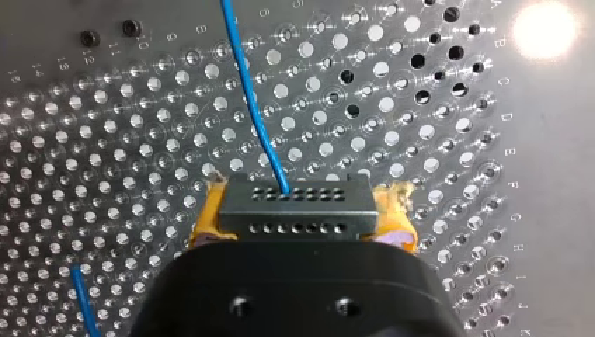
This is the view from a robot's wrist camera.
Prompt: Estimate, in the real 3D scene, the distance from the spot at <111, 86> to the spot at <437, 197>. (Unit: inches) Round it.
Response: roughly 9 in

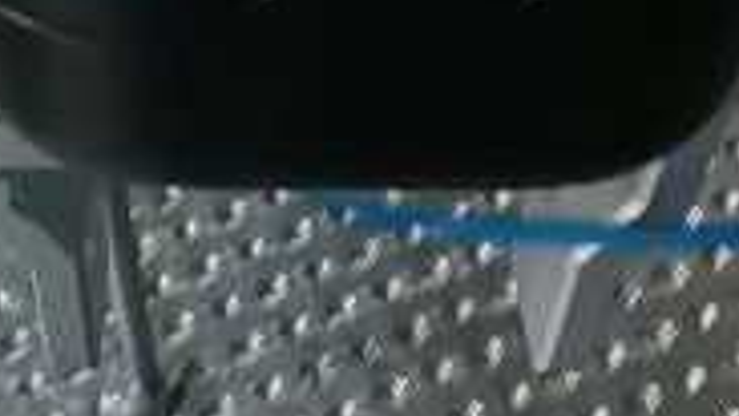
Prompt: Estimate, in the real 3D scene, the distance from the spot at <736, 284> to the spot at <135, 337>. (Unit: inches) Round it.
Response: roughly 6 in

